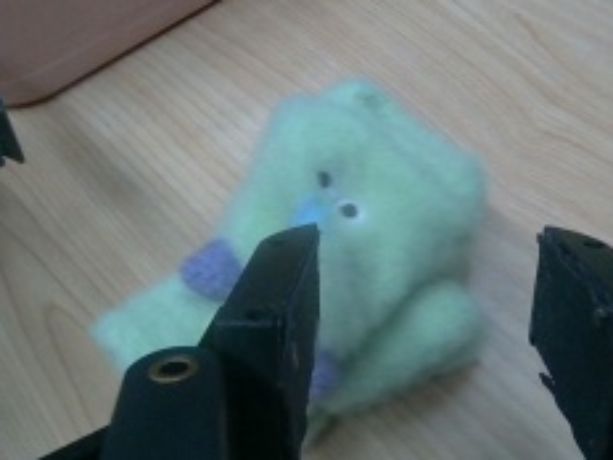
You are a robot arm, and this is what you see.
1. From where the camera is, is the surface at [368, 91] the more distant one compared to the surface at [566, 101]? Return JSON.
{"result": false}
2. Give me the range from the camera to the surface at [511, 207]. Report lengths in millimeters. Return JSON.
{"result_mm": 201}
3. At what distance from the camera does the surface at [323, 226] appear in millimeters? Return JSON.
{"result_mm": 158}
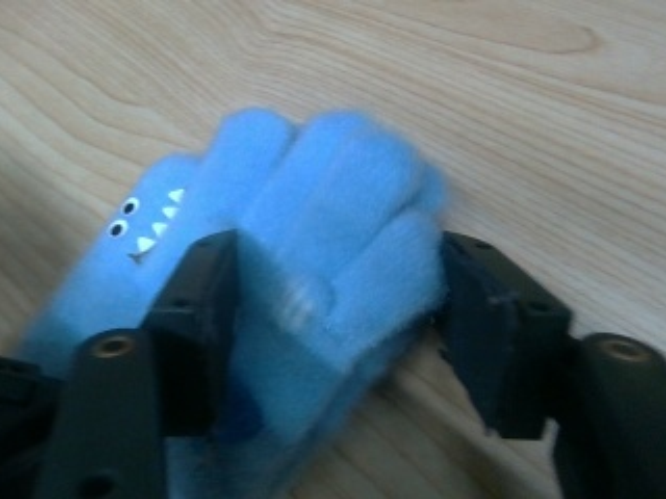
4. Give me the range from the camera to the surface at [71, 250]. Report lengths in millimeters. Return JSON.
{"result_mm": 127}
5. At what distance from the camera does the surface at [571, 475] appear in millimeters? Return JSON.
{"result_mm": 69}
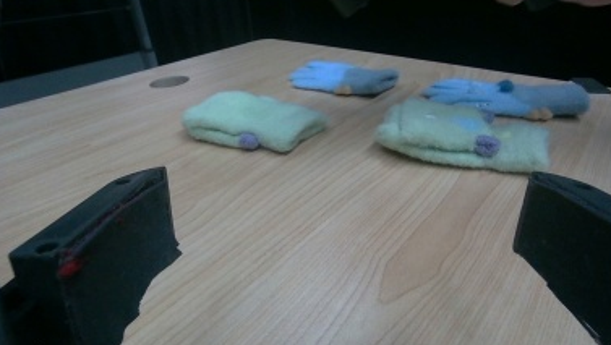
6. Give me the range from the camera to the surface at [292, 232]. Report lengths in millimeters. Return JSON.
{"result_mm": 198}
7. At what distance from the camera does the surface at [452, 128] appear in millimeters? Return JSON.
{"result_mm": 242}
